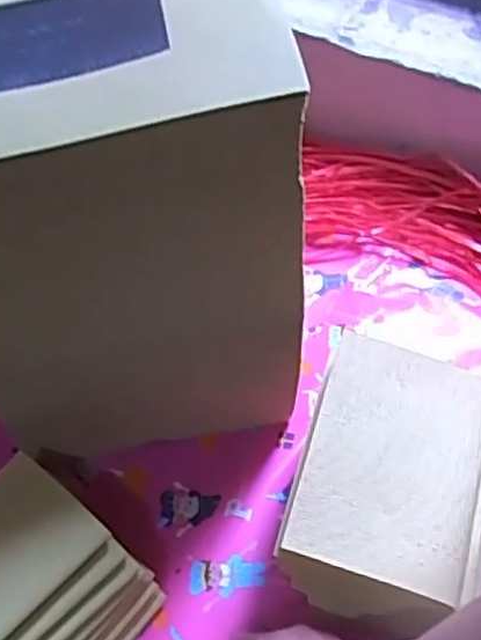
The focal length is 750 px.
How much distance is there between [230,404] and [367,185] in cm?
29.0

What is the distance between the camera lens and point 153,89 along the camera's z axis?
377 millimetres

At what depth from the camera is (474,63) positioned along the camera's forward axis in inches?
27.30

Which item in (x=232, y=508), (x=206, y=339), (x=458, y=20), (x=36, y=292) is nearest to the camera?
(x=36, y=292)

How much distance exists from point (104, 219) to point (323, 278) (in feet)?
1.152

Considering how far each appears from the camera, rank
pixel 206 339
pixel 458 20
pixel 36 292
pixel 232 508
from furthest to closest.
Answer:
pixel 458 20 > pixel 232 508 > pixel 206 339 > pixel 36 292

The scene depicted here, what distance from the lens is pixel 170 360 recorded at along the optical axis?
0.520 m

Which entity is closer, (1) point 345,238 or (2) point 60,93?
(2) point 60,93

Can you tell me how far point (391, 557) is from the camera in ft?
1.506

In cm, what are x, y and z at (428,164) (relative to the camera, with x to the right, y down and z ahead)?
(17.7, -14.5, 73.4)

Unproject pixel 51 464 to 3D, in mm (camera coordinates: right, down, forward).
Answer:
(-158, 121, 612)

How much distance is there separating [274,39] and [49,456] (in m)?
0.378

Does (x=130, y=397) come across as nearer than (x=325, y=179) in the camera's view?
Yes

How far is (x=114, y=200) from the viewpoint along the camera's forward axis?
0.403m

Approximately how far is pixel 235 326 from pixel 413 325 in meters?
0.249

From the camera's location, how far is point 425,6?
0.728 metres

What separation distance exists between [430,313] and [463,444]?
22.1cm

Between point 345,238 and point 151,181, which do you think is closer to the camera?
point 151,181

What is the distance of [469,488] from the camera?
0.489 m

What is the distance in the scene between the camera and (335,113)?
742 millimetres

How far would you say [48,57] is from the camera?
0.408 m

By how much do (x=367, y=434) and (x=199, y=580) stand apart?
186mm

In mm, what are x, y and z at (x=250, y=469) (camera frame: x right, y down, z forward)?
(9, 125, 622)
